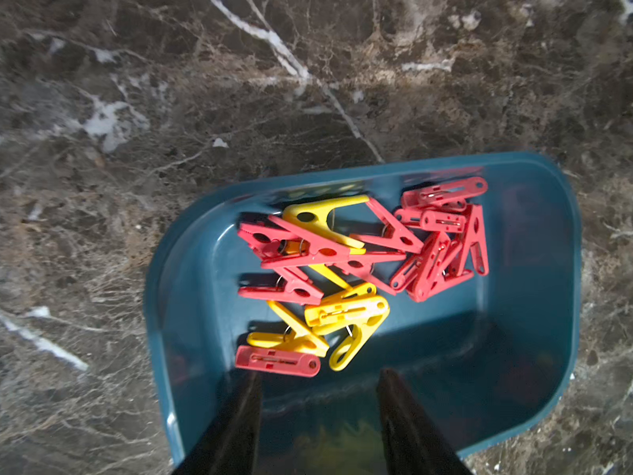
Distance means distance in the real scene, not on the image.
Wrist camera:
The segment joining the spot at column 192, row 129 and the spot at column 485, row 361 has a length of 27.0 centimetres.
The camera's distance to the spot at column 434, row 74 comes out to 20.1 centimetres.
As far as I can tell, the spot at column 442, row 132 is 20.8 centimetres from the camera.
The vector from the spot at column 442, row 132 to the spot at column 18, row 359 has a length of 31.7 centimetres.
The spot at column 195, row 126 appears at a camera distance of 16.7 centimetres.
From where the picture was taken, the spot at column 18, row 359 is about 16.0 centimetres away.
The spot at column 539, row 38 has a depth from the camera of 21.9 centimetres.
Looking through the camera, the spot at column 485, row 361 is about 21.6 centimetres away.
